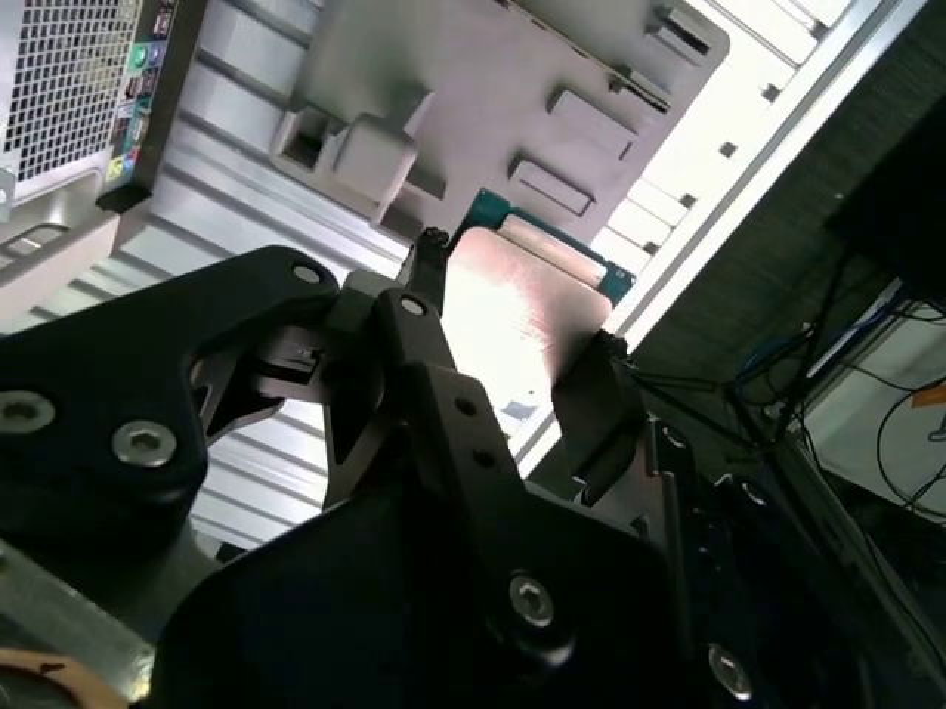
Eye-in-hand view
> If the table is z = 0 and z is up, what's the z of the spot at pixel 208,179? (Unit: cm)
0.0
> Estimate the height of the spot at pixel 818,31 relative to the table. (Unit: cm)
0.0
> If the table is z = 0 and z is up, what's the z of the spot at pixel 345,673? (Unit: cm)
36.5
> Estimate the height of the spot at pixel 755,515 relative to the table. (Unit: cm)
32.0
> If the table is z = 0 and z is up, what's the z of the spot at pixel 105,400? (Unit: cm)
34.4
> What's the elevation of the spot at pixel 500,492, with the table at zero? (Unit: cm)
34.2
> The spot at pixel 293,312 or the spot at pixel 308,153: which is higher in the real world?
spot at pixel 293,312
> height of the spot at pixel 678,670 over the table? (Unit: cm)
35.8
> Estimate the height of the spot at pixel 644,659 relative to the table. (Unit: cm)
35.5
